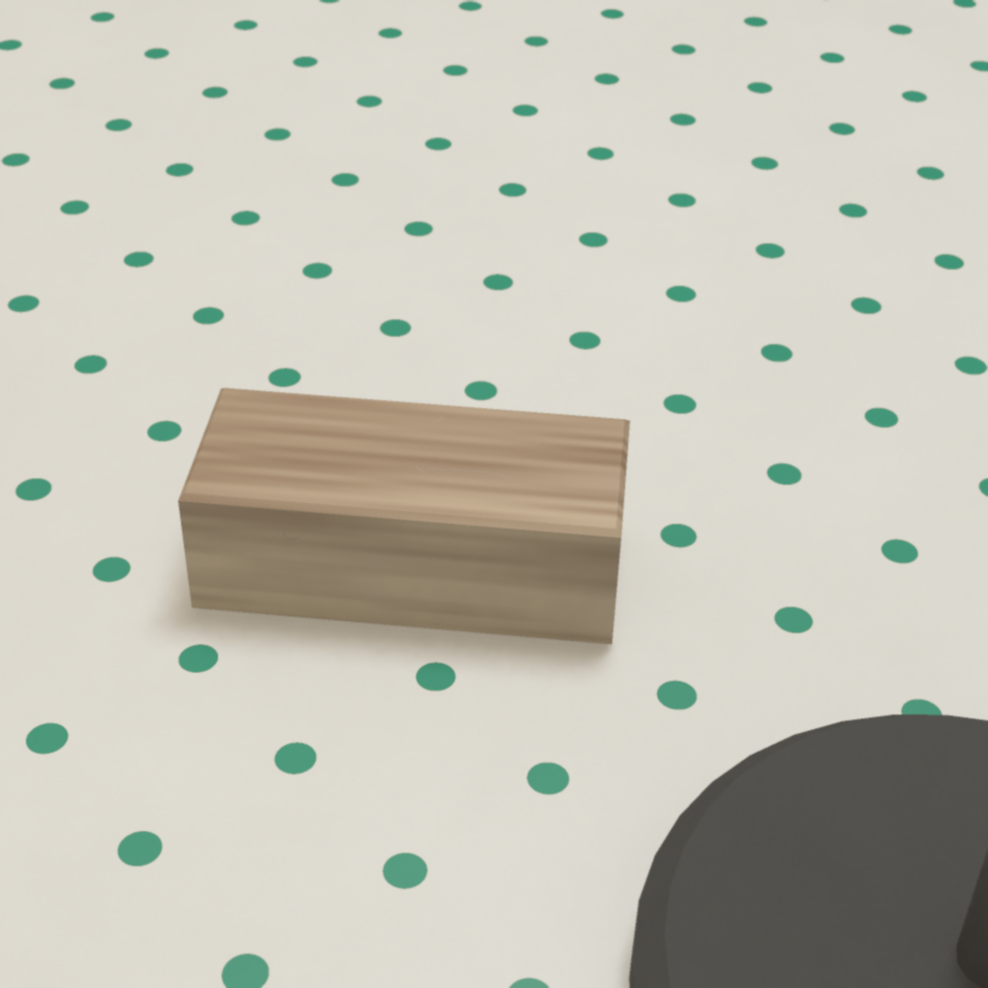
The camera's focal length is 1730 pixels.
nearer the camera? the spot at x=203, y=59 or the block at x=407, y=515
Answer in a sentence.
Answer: I'd say the block at x=407, y=515.
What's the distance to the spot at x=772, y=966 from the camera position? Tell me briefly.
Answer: Looks like 28.2 cm.
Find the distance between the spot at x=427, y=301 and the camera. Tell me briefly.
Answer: Depth: 46.1 cm.
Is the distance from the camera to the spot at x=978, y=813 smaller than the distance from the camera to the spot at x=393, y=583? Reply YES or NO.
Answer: YES
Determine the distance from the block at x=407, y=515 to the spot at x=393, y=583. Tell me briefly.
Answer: Estimated: 1.9 cm.
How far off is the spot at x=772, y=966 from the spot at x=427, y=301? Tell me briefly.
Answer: About 22.9 cm.
